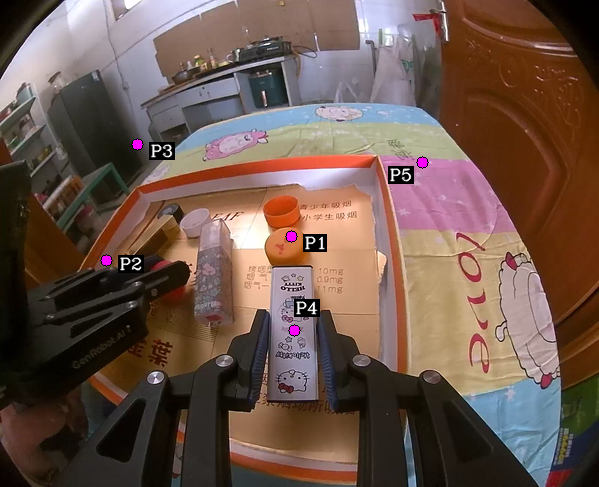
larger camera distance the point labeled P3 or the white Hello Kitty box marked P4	the point labeled P3
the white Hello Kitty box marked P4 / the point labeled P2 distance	9.6 in
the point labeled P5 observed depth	9.1 in
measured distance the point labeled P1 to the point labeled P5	7.9 in
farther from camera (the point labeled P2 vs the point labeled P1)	the point labeled P2
